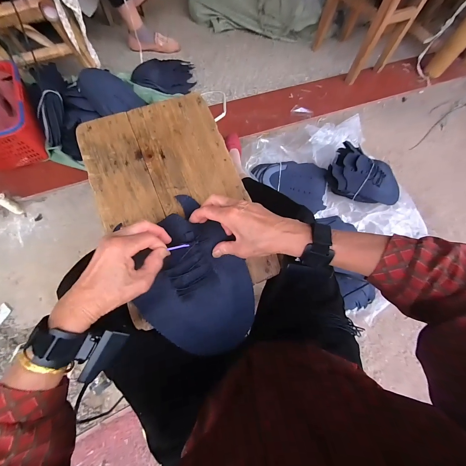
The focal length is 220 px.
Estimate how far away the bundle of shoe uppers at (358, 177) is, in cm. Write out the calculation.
Opposite edges: (332, 162), (398, 200)
Actual size ≈ 28.8 cm
Size in pixels = √((398 - 332)² + (200 - 162)²) = 76 px
Depth = focal length × actual size / size in pixels = 220 × 28.8 / 76 = 83.4 cm
